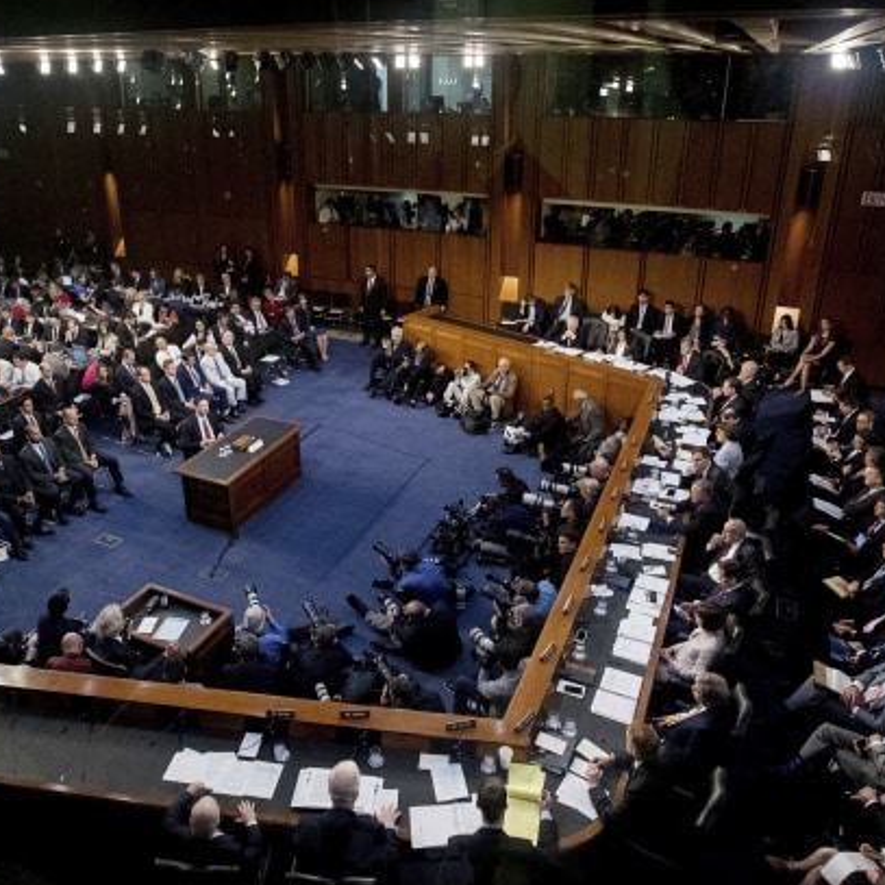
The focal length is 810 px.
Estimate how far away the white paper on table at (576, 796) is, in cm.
448.8
